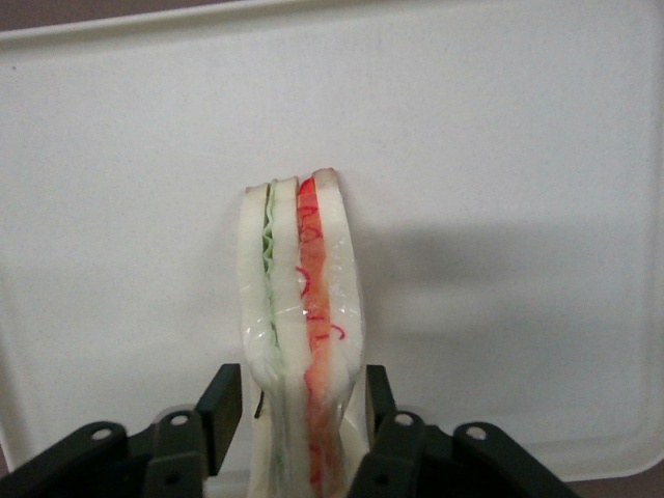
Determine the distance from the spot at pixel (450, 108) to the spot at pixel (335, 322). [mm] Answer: 122
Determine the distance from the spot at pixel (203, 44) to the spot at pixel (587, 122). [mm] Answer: 191
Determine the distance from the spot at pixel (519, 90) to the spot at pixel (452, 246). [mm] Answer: 82
